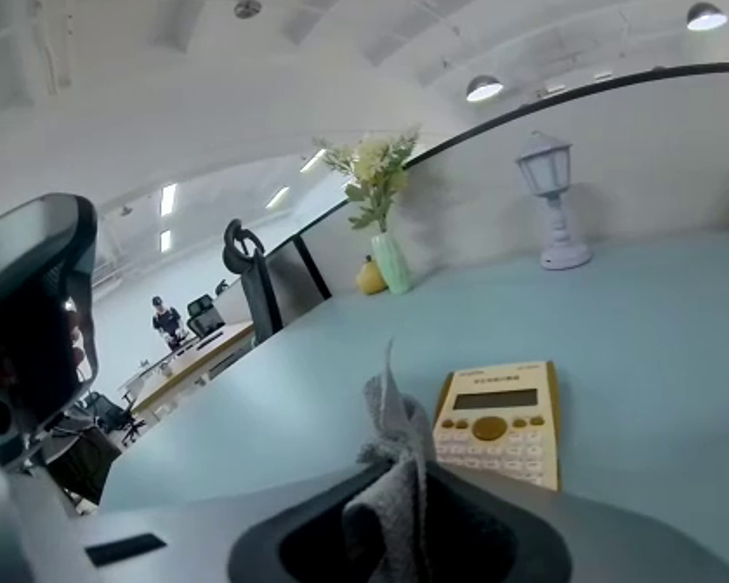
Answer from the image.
Comparing how far the surface at column 273, row 165 and the yellow calculator at pixel column 502, row 422 are from the camera, the nearer is the yellow calculator at pixel column 502, row 422.
From the lens, the surface at column 195, row 287 is about 5.028 metres away.
The surface at column 401, row 306 and the surface at column 229, row 446 differ in depth, and the closer of them is the surface at column 229, row 446.
The segment joining the surface at column 209, row 464 and the surface at column 273, row 165 has a length of 4.937 metres.
The straight-line distance between the yellow calculator at pixel column 502, row 422 and the surface at column 195, row 287 is 6.026 metres.
The camera sees the surface at column 238, row 465 at a depth of 0.230 metres.
